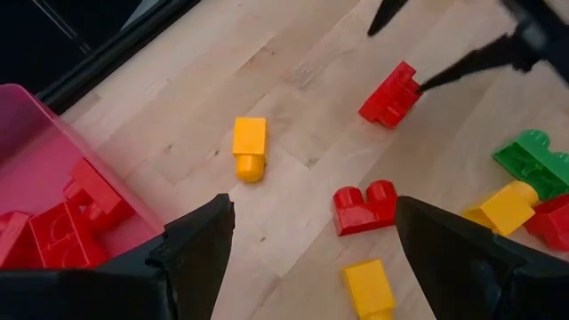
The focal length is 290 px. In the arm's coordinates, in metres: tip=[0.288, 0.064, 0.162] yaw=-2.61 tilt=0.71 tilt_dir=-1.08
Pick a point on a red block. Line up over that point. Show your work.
Red block: pixel (386, 108)
Where the gripper would land: (292, 249)
Offset right in the image ≈ 0.097 m
Offset up in the image ≈ 0.137 m
Image right, in the arm's axes = (cos(yaw), sin(yaw)) = (cos(-2.61), sin(-2.61)) = (-0.862, -0.507)
Image up, in the arm's axes = (-sin(yaw), cos(yaw)) = (0.507, -0.862)
Move = offset right × image right + offset up × image up = 0.097 × (-0.862, -0.507) + 0.137 × (0.507, -0.862) = (-0.014, -0.167) m
Goal = tip + move = (0.288, 0.064) + (-0.014, -0.167) = (0.274, -0.103) m
Length of the move = √((-0.014)² + (-0.167)²) = 0.168 m
Lined up to begin with (within 0.02 m)? 0.168 ≥ 0.02, so no
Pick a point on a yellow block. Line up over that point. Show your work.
Yellow block: pixel (366, 280)
Where the gripper would land: (292, 249)
Offset right in the image ≈ 0.059 m
Offset up in the image ≈ -0.028 m
Image right, in the arm's axes = (cos(yaw), sin(yaw)) = (cos(-2.61), sin(-2.61)) = (-0.862, -0.507)
Image up, in the arm's axes = (-sin(yaw), cos(yaw)) = (0.507, -0.862)
Move = offset right × image right + offset up × image up = 0.059 × (-0.862, -0.507) + (-0.028) × (0.507, -0.862) = (-0.065, -0.006) m
Goal = tip + move = (0.288, 0.064) + (-0.065, -0.006) = (0.223, 0.058) m
Length of the move = √((-0.065)² + (-0.006)²) = 0.065 m
Lined up to begin with (within 0.02 m)? 0.065 ≥ 0.02, so no
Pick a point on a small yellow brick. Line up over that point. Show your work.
Small yellow brick: pixel (504, 212)
Where the gripper would land: (292, 249)
Offset right in the image ≈ 0.185 m
Offset up in the image ≈ 0.027 m
Image right, in the arm's axes = (cos(yaw), sin(yaw)) = (cos(-2.61), sin(-2.61)) = (-0.862, -0.507)
Image up, in the arm's axes = (-sin(yaw), cos(yaw)) = (0.507, -0.862)
Move = offset right × image right + offset up × image up = 0.185 × (-0.862, -0.507) + 0.027 × (0.507, -0.862) = (-0.146, -0.117) m
Goal = tip + move = (0.288, 0.064) + (-0.146, -0.117) = (0.142, -0.053) m
Length of the move = √((-0.146)² + (-0.117)²) = 0.187 m
Lined up to begin with (within 0.02 m)? 0.187 ≥ 0.02, so no
